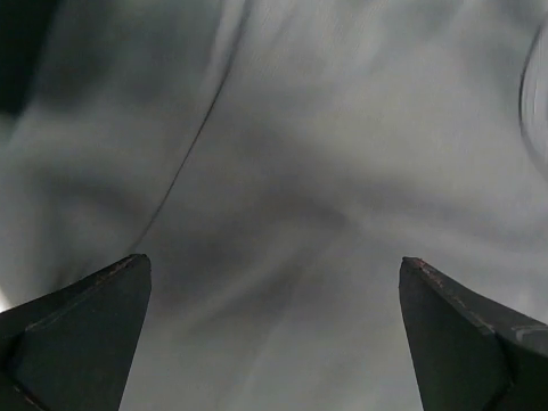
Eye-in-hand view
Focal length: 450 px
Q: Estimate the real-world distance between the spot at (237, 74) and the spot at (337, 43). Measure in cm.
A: 4.1 centimeters.
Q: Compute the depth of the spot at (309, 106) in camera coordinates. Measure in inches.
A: 7.2 inches.
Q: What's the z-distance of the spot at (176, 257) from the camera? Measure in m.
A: 0.198 meters.
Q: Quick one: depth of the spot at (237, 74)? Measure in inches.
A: 6.9 inches.
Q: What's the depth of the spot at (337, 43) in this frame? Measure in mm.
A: 176 millimeters.
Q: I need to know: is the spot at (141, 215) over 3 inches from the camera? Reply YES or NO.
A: YES.
